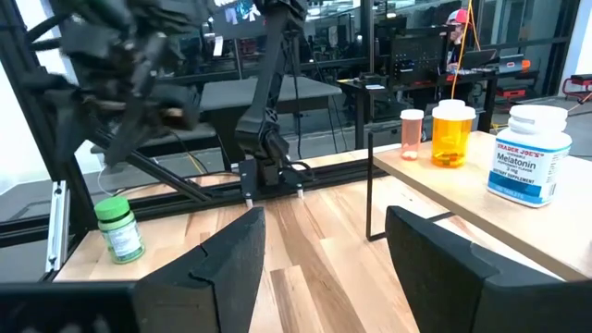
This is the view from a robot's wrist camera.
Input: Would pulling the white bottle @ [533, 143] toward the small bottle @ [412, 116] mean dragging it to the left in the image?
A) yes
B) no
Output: A
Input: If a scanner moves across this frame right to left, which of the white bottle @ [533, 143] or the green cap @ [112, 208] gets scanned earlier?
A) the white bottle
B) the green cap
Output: A
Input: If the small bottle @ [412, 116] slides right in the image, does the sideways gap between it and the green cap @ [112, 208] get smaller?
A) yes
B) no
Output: B
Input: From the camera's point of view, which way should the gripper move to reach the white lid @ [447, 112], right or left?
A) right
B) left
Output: A
